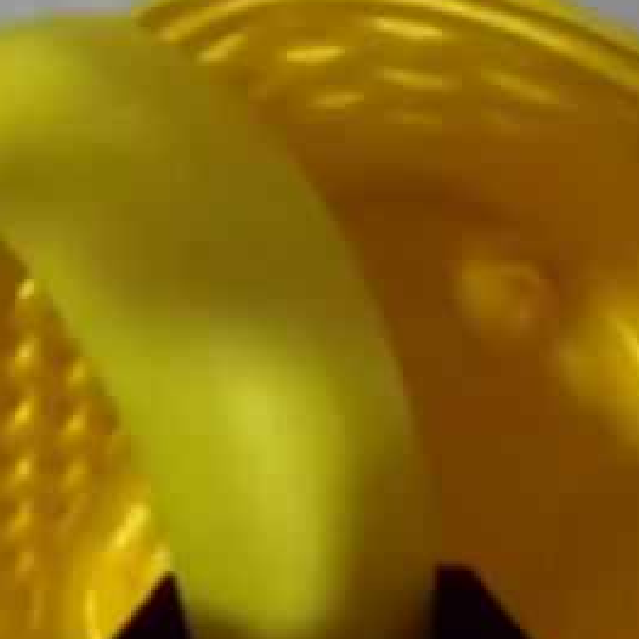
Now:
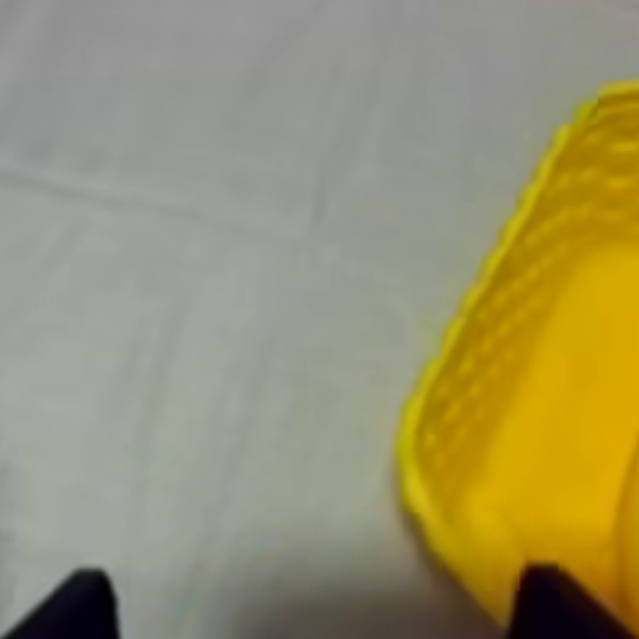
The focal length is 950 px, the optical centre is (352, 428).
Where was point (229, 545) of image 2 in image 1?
out of view
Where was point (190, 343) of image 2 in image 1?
out of view
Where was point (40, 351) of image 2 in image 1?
out of view
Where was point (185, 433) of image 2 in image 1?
out of view
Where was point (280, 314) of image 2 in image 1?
out of view
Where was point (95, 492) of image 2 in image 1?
out of view
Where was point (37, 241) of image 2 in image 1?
out of view
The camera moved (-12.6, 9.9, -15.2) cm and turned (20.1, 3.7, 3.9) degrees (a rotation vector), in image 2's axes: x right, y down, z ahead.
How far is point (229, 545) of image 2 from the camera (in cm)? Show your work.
Same point in image 1: out of view, so can't triangulate
Depth by eye ≈ 37.0 cm
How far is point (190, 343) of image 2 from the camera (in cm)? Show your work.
Same point in image 1: out of view, so can't triangulate
Depth by eye ≈ 39.6 cm
